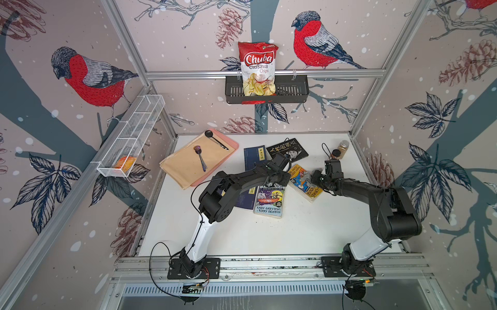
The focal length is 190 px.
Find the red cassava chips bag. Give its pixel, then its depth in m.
(259, 68), 0.830 m
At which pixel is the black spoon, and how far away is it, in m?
(209, 133), 1.220 m
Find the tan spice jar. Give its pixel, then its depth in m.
(343, 146), 1.032 m
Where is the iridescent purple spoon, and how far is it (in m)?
(197, 148), 1.146 m
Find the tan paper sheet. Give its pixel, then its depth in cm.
(184, 166), 106.8 cm
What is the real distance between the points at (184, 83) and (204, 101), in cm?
14.0
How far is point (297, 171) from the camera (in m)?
1.02
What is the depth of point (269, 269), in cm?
76.0
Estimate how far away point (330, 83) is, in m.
1.04
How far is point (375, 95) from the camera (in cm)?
101.9
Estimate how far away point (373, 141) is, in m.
1.10
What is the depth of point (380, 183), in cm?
103.2
